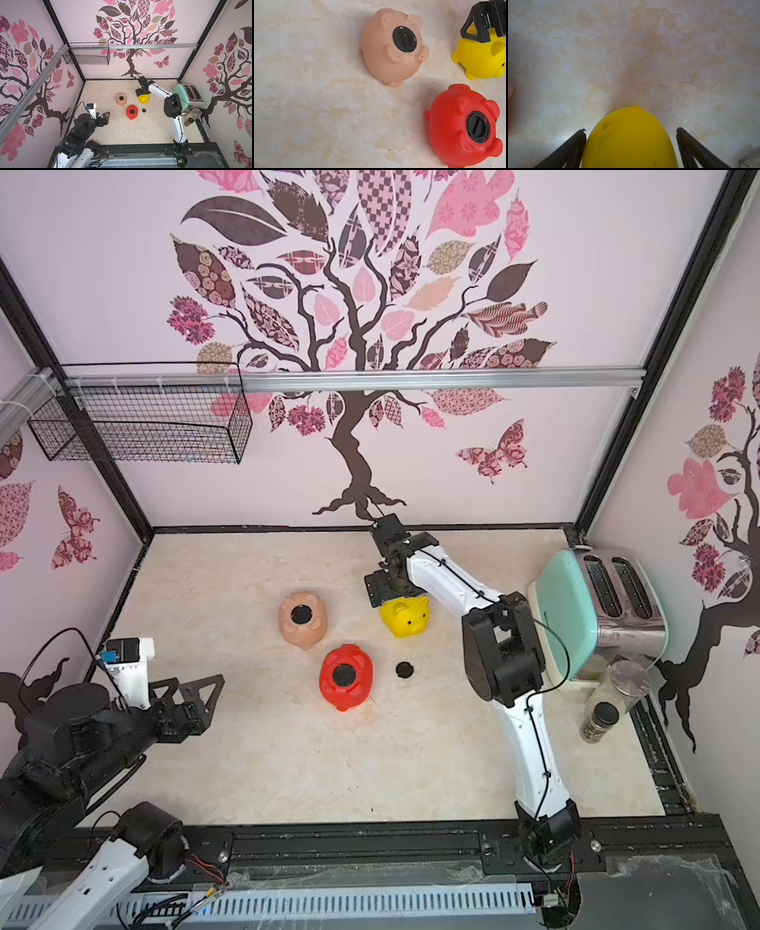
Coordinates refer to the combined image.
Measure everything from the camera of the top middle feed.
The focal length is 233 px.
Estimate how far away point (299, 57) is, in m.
0.389
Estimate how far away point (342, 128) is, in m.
0.357
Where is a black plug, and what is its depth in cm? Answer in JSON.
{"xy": [404, 39], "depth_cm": 37.0}
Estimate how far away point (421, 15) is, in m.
0.565
